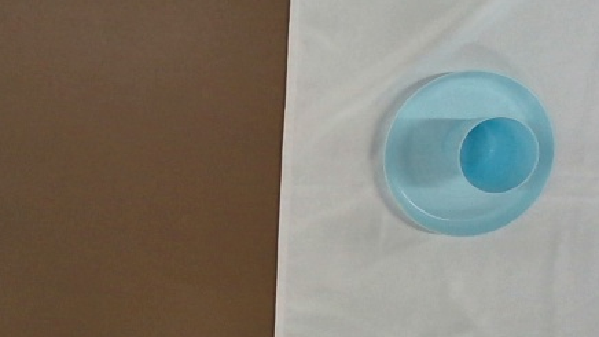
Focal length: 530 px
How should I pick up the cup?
Grip it gently by its sides or rim and lift it straight up so the plate beneath it isn't dragged.
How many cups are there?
There is one cup.
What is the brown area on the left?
It is a plain, flat brown surface.
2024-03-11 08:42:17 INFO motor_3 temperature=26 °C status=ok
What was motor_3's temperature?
The temperature of motor_3 was 26 °C.
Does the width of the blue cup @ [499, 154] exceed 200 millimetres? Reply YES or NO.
NO
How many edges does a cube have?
Twelve edges
